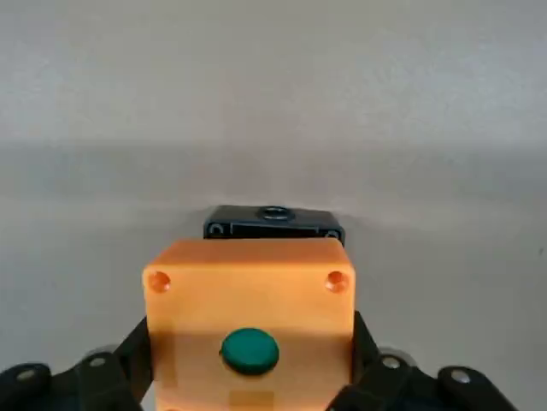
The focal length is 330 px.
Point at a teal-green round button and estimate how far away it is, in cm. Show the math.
Position in the image: (249, 350)
Opposite edges: (220, 351), (279, 351)
Apparent size = 279 − 220 = 59 px
True size ≈ 2.1 cm
Distance = focal length × true size ÷ apparent size = 330 × 2.1 ÷ 59 = 11.7 cm
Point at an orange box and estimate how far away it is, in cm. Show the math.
Position in the image: (289, 288)
Opposite edges: (148, 324), (352, 324)
Apparent size = 352 − 148 = 204 px
True size ≈ 7.4 cm
Distance = focal length × true size ÷ apparent size = 330 × 7.4 ÷ 204 = 12.0 cm
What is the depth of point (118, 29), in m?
0.171
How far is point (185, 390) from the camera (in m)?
0.125
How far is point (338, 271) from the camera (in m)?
0.116
